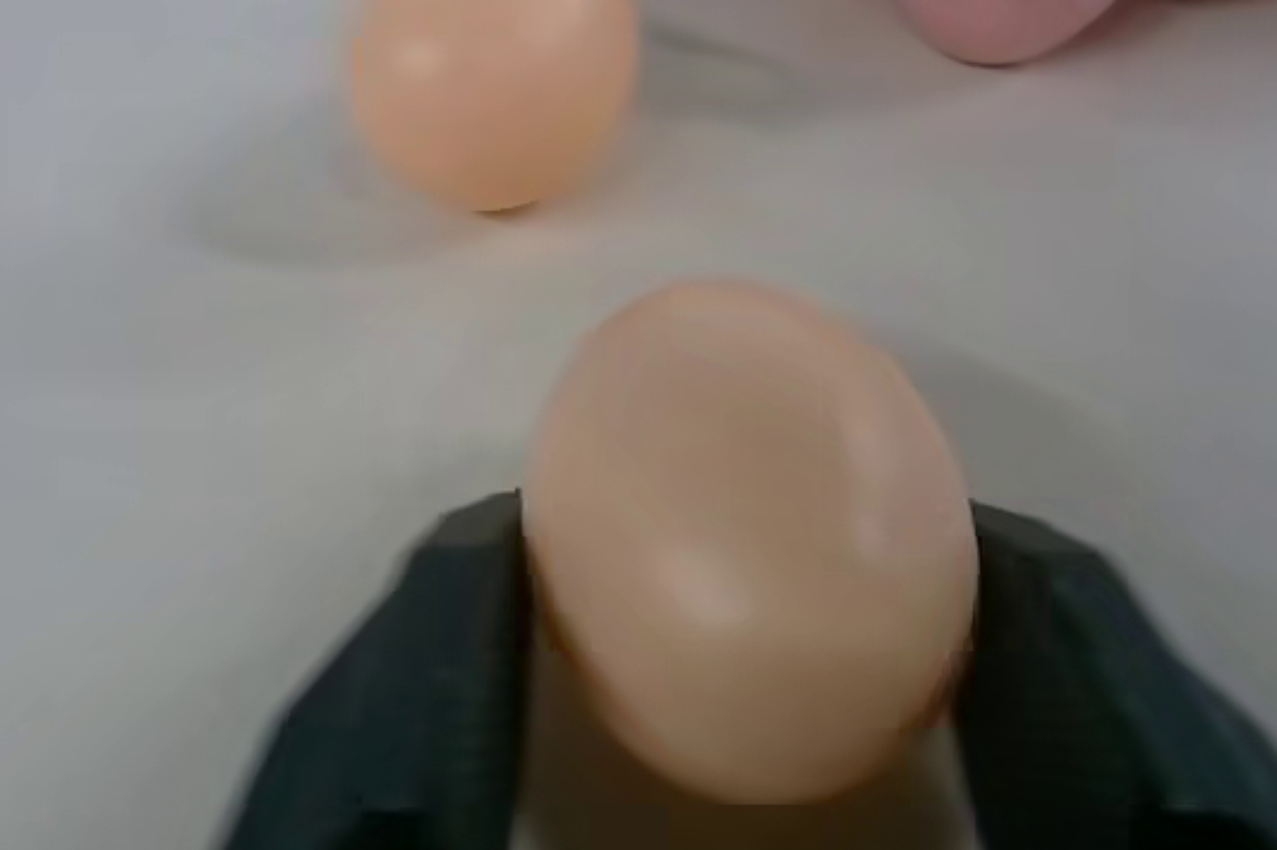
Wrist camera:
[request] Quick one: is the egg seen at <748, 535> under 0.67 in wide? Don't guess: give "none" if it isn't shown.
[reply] no
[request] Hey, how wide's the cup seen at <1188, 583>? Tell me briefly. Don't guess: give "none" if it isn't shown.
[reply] none
